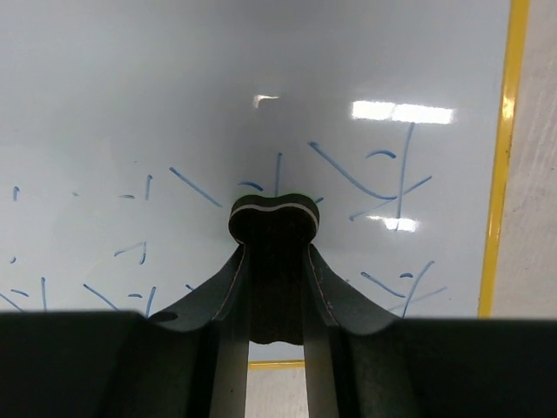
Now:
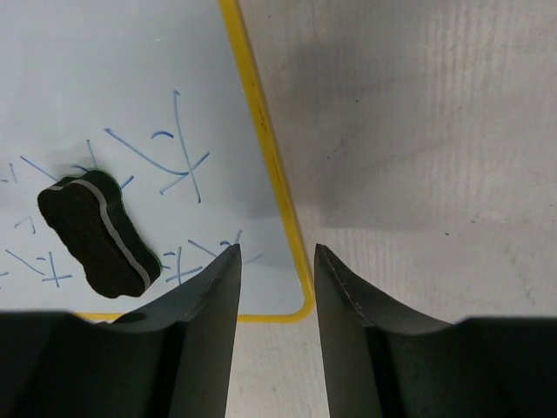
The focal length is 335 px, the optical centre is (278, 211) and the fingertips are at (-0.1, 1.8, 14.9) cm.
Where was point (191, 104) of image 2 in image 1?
[432, 127]
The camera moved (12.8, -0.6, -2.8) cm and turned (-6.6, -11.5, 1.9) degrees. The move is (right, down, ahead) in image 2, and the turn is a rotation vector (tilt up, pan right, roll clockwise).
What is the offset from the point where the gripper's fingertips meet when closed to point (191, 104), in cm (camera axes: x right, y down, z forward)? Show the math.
In image 1: (432, 127)
Lens distortion: small
Corrected for the turn = (432, 127) rotated by (6.6, 11.5, -1.9) degrees = (528, 63)
Disparity in x = 528 - 191 = 337 px
Pixels from centre = 528 - 278 = 250 px
Depth = (focal length * move right - pixels from centre * move ahead) / disparity = (335 * 12.8 - 250 * (-2.8)) / 337 = (4288 - (-700)) / 337 = 4988 / 337 = 14.8 cm
Right of the camera = (x - centre x) * depth / focal length = (191 - 278) * 14.8 / 335 = -3.8 cm
Down from the camera = (y - centre y) * depth / focal length = (104 - 211) * 14.8 / 335 = -4.7 cm
From the fingertips = (right, down, depth) - fingertips = (-3.8, -4.7, 14.8) - (-0.1, 1.8, 14.9) = (-3.7, -6.5, -0.1) cm
Between the fingers? no
